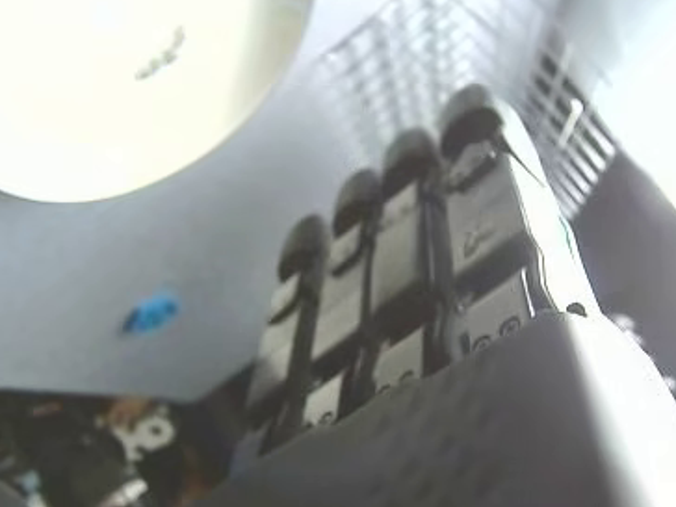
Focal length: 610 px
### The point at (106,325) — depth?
21.4in.

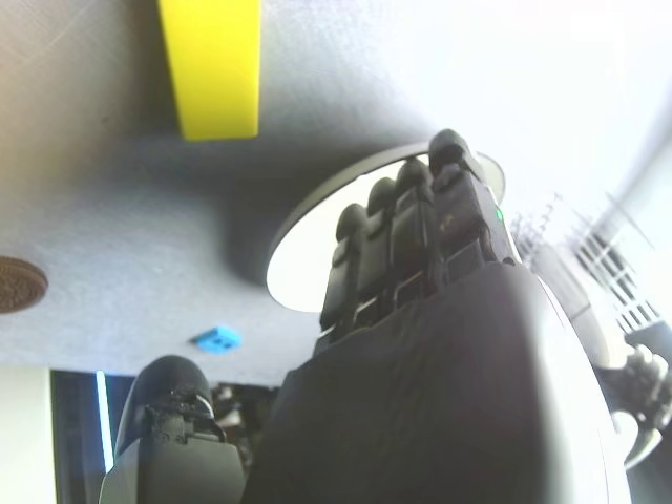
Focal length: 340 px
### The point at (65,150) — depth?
5.4in.

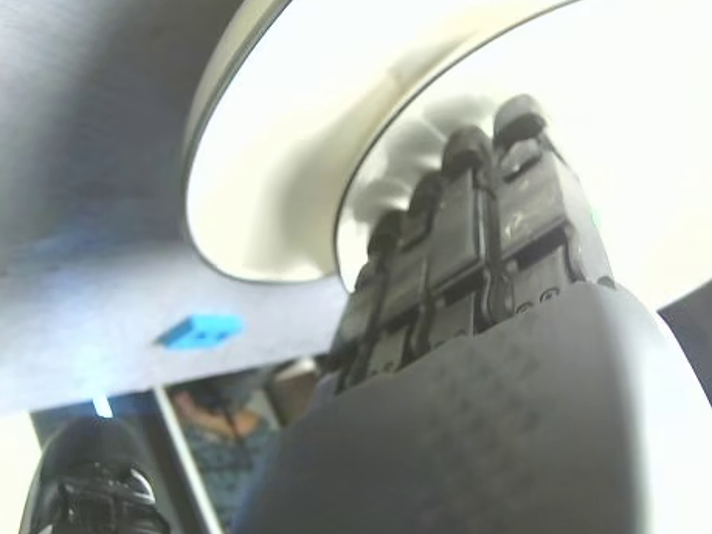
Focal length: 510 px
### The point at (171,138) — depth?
5.6in.

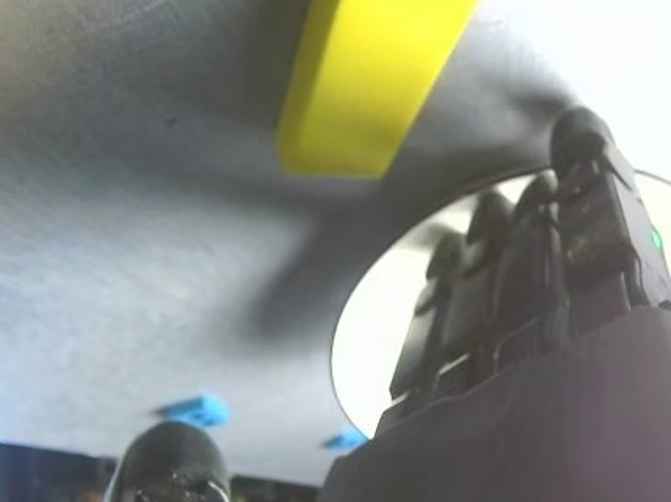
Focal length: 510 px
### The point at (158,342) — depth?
9.5in.

